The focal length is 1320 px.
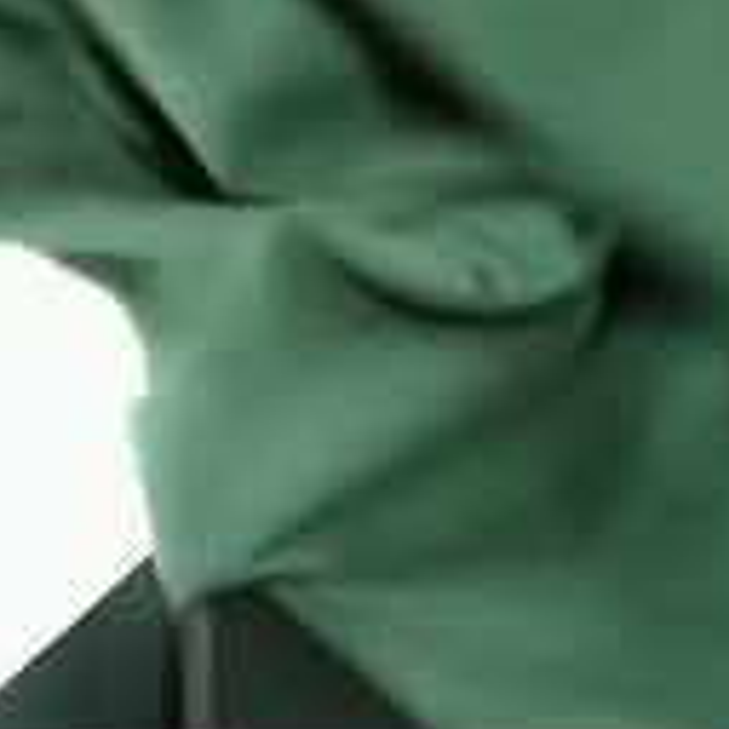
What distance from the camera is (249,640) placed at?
0.161m

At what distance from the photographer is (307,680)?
147 mm

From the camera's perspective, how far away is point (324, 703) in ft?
0.462

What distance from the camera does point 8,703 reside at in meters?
0.136
